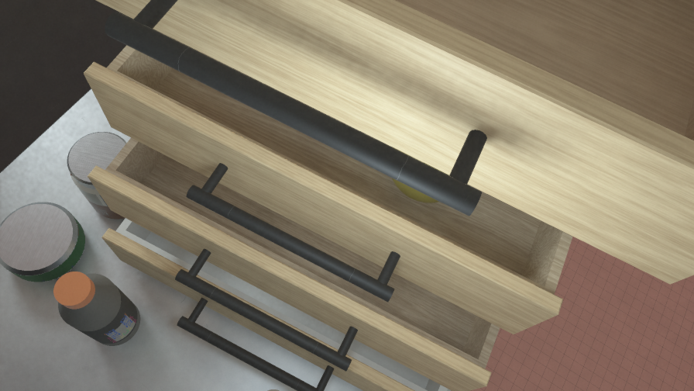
Taking depth into account, the can at (40,242) and the bottle at (97,307) are 15 cm apart.
Of the bottle at (97,307) and the can at (40,242), the one nearer the lens is the bottle.
In terms of distance to the camera, between the spot at pixel (191,325) and the spot at pixel (370,15) the larger belongs to the spot at pixel (191,325).
The camera depth at the spot at pixel (133,219) is 52 cm.
Along the optical axis, the spot at pixel (383,288) is offset behind the spot at pixel (382,147) by 18 cm.
The 3D distance between the spot at pixel (382,147) and the spot at pixel (634,216) comes to 11 cm.
In the real scene, the spot at pixel (370,15) and the spot at pixel (625,196) are separated by 12 cm, point to point.
The distance of the spot at pixel (133,219) from the spot at pixel (383,288) is about 27 cm.
